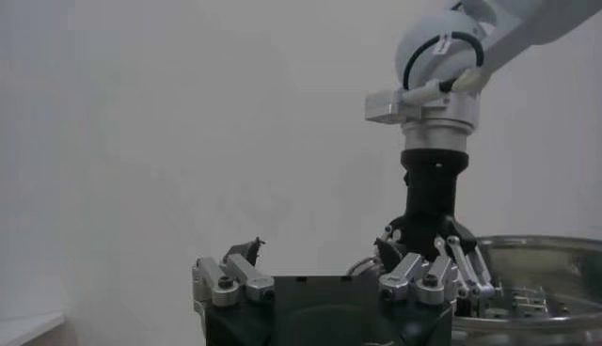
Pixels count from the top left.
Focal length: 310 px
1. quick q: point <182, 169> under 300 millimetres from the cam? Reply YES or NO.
NO
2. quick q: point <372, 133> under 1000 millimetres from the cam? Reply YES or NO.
YES
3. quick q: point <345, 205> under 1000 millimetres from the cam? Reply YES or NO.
YES
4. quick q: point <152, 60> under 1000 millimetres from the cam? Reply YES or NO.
YES
